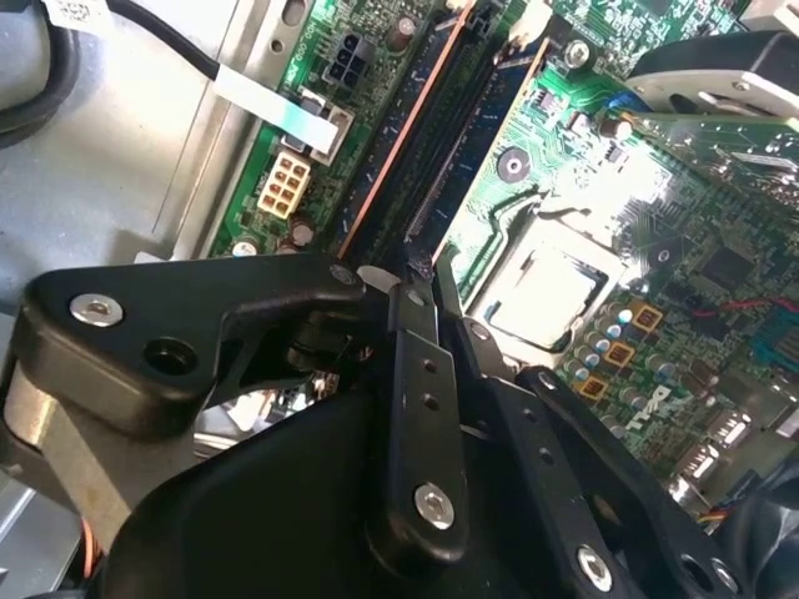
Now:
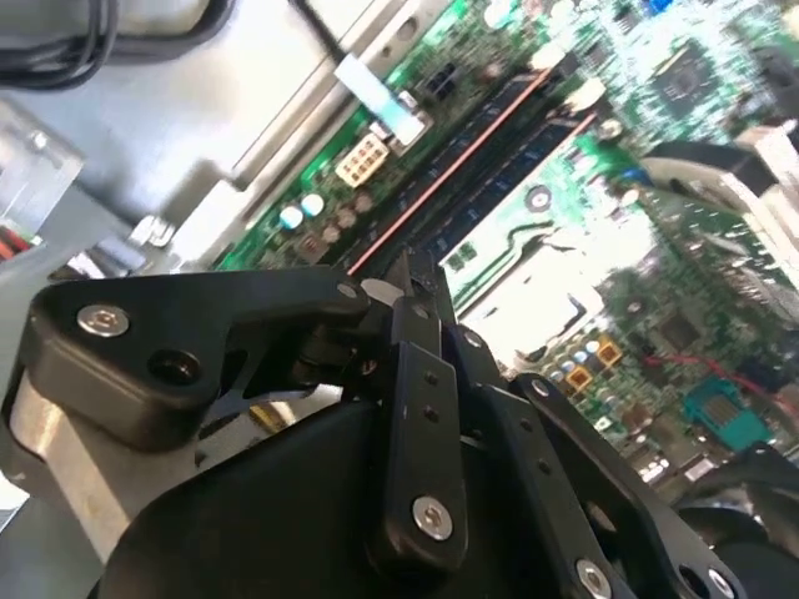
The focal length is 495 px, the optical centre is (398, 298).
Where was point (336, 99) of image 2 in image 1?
[236, 122]
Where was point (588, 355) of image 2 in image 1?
[623, 325]
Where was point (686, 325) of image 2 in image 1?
[732, 257]
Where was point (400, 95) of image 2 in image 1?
[303, 95]
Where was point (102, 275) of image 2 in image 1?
hidden
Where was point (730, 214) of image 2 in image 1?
[765, 123]
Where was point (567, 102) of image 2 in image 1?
[512, 38]
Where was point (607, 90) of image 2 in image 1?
[558, 7]
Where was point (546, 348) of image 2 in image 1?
[571, 332]
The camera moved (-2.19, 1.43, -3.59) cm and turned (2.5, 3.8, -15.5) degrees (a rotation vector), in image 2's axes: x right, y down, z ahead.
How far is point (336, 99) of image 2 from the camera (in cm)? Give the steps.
Match in image 1: (236, 122)
Lens distortion: small
Corrected for the turn = (236, 122) rotated by (-2.5, -3.8, 15.5) degrees = (253, 101)
Disparity in x = 253 - 336 = -83 px
Pixels from centre = 253 - 398 = -145 px
Depth = (focal length × move right - pixels from centre × move ahead) / disparity = (495 × (-2.19) - (-145) × (-3.59)) / (-83) = (-1084.05 - 520.55) / (-83) = -1604.6 / (-83) = 19.3 cm
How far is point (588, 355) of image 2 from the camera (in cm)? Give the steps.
Match in image 1: (623, 325)
Lens distortion: small
Corrected for the turn = (623, 325) rotated by (-2.5, -3.8, 15.5) degrees = (568, 399)
Disparity in y = 399 - 355 = 44 px
Pixels from centre = 399 - 298 = 101 px
Depth = (focal length × move down - pixels from centre × move ahead) / disparity = (495 × 1.43 - 101 × (-3.59)) / 44 = (707.85 - (-362.59)) / 44 = 1070.44 / 44 = 24.3 cm
